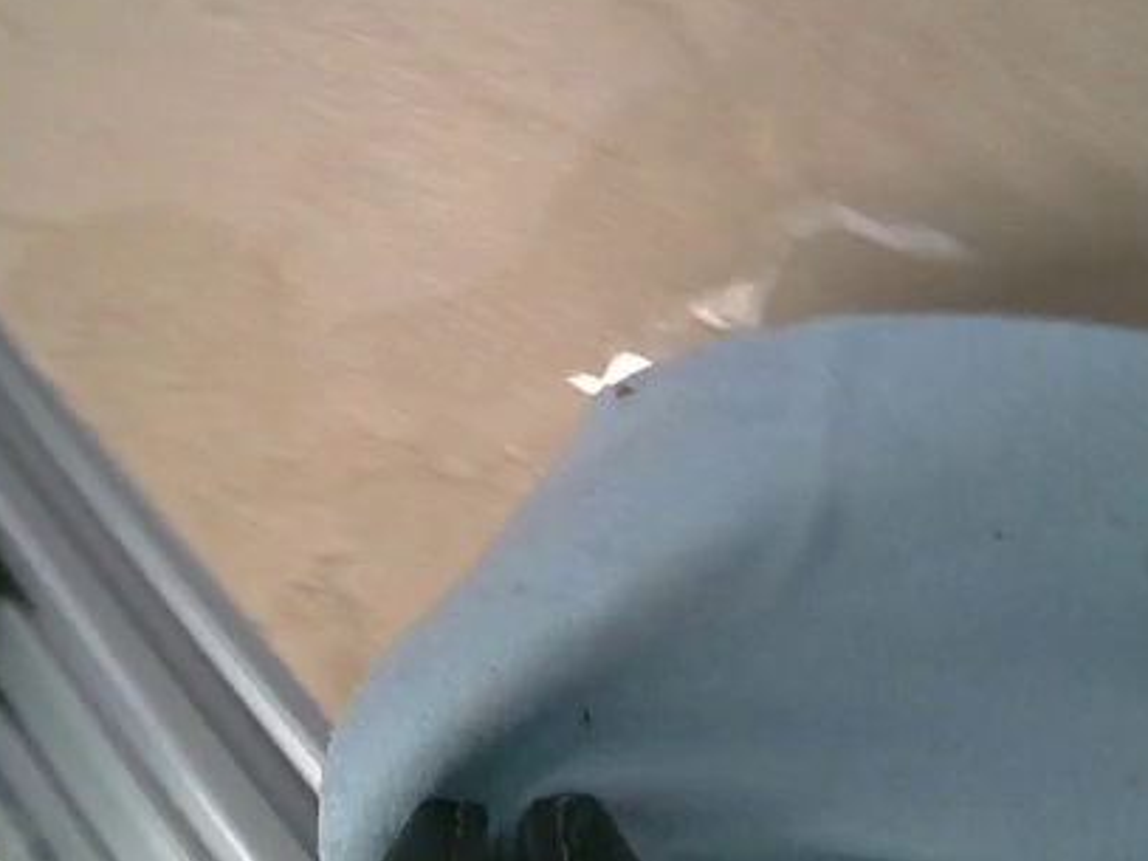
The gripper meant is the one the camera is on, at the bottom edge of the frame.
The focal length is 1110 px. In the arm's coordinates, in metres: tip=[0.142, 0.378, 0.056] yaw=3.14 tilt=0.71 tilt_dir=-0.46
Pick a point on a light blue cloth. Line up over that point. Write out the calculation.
Light blue cloth: at (966, 647)
Going straight down, the gripper lands at: (515, 854)
Offset right in the picture ≈ 0.026 m
Offset up in the picture ≈ 0.014 m
Picture right, in the arm's axes = (cos(yaw), sin(yaw)) = (cos(3.14), sin(3.14)) = (-1.000, 0.002)
Picture up, in the arm's axes = (-sin(yaw), cos(yaw)) = (-0.002, -1.000)
Move = offset right * picture right + offset up * picture up = 0.026 * (-1.000, 0.002) + 0.014 * (-0.002, -1.000) = (-0.026, -0.014) m
Target = tip + move = (0.142, 0.378) + (-0.026, -0.014) = (0.116, 0.364) m
Length of the move = sqrt((-0.026)^2 + (-0.014)^2) = 0.030 m
Lined up to begin with (within 0.02 m)? 0.030 >= 0.02, so no
